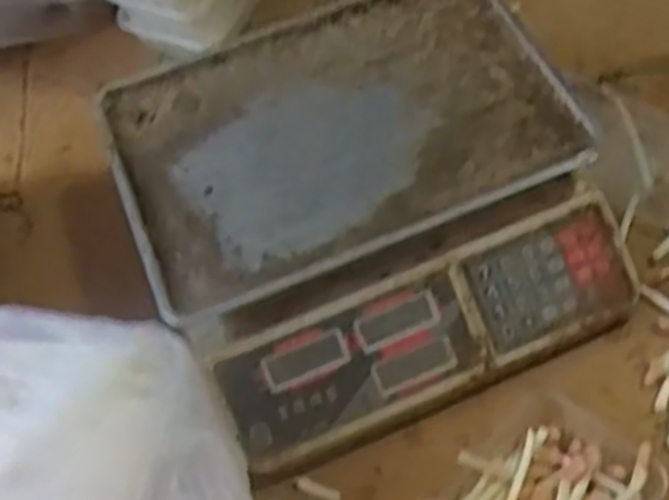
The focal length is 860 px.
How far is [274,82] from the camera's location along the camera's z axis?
0.688 meters

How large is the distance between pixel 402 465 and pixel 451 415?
0.053m

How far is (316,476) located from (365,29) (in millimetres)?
353

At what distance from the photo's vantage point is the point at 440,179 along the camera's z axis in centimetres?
62.1

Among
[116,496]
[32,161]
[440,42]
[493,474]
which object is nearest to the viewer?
[116,496]

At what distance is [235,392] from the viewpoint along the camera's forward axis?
0.607 meters

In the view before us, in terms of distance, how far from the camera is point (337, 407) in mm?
617

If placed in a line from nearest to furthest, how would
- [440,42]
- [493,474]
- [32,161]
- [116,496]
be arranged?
[116,496], [493,474], [440,42], [32,161]

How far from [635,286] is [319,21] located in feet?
1.073

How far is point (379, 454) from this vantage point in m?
0.643

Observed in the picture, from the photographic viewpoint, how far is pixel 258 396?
60.9 centimetres

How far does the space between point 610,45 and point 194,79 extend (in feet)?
1.240

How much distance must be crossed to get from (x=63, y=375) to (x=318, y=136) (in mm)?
269

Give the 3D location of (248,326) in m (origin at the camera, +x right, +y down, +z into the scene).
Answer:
(-0.062, 0.056, 0.629)

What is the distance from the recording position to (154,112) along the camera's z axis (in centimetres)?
69.5

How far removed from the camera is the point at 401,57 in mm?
682

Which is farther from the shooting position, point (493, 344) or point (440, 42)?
point (440, 42)

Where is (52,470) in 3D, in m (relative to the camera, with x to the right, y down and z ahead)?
(-0.142, 0.112, 0.446)

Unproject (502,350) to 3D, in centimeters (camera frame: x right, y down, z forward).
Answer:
(12.3, 7.4, 62.4)

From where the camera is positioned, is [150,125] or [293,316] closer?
[293,316]

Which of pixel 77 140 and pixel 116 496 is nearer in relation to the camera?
pixel 116 496

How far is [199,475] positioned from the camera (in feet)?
1.381

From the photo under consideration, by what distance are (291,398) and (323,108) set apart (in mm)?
220
